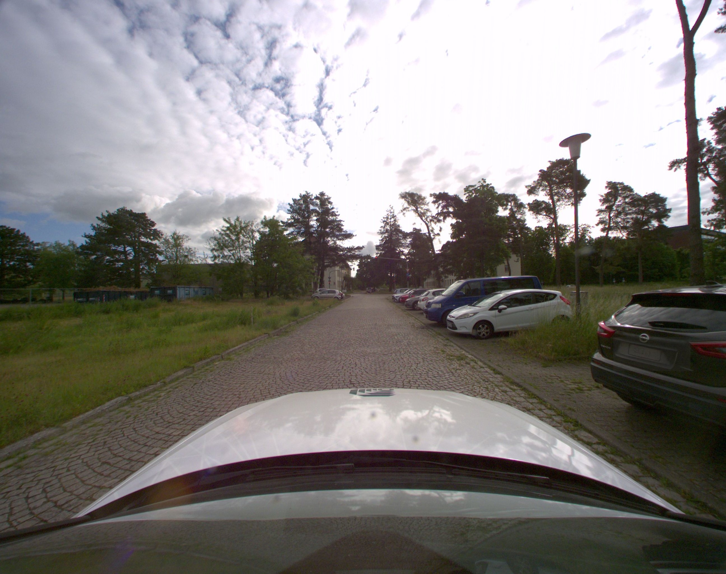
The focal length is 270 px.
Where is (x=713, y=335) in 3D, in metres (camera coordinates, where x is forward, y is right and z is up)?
(2.32, 2.94, -0.42)

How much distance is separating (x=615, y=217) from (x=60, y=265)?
11447 cm

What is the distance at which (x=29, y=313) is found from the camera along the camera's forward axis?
1343 centimetres

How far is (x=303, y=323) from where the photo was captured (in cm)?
1324

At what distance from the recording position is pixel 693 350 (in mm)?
2429

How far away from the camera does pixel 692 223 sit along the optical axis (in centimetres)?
1339

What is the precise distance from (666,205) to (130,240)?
101 meters

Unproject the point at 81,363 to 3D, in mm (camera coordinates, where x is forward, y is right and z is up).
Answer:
(5881, -6198, -1664)

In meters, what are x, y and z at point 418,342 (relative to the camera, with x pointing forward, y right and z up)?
(7.96, 1.47, -1.65)

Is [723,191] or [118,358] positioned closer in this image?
[118,358]

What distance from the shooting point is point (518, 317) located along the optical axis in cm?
844

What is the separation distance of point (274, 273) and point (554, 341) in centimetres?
3121

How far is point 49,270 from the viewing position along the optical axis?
55716mm

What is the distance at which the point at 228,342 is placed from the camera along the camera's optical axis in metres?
7.65

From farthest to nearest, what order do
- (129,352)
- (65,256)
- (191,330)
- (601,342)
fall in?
1. (65,256)
2. (191,330)
3. (129,352)
4. (601,342)

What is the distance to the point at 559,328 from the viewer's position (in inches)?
258

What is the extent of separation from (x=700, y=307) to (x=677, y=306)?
0.16m

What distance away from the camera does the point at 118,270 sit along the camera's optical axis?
4981 cm

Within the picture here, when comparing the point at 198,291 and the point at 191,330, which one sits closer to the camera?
the point at 191,330

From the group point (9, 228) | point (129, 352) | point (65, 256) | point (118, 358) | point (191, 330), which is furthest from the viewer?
point (9, 228)

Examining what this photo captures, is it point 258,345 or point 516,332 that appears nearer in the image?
point 516,332

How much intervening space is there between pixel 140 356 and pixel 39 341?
11.7 ft

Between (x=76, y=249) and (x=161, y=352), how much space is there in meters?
76.7
